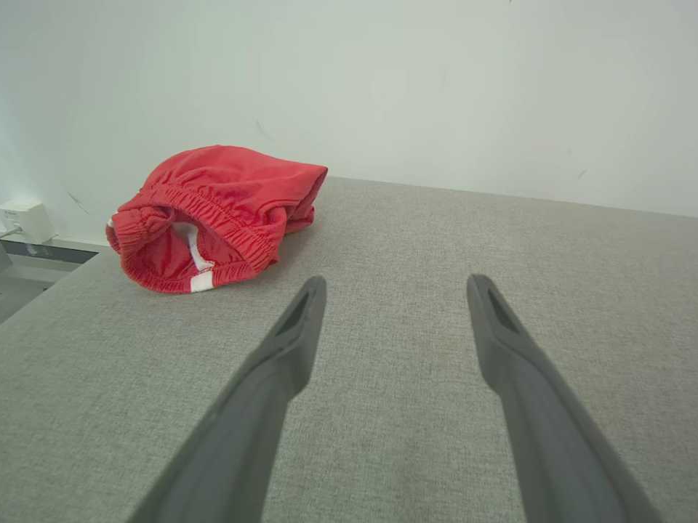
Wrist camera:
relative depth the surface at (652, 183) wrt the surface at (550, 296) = 291 millimetres
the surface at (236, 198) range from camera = 259 millimetres
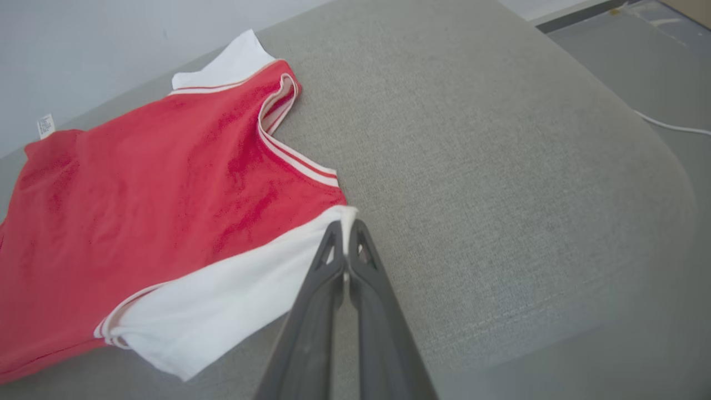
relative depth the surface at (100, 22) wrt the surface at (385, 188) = 213 millimetres
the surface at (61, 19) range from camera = 423 millimetres
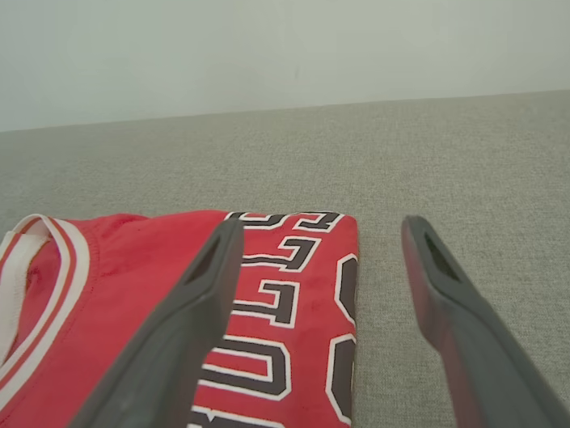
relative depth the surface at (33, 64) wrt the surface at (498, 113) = 345 millimetres
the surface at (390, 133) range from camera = 361 millimetres
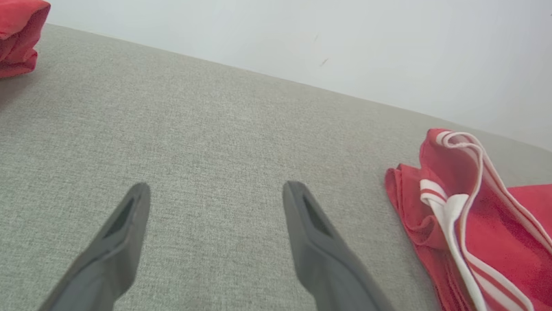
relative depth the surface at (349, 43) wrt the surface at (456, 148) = 393 millimetres
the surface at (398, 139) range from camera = 399 millimetres
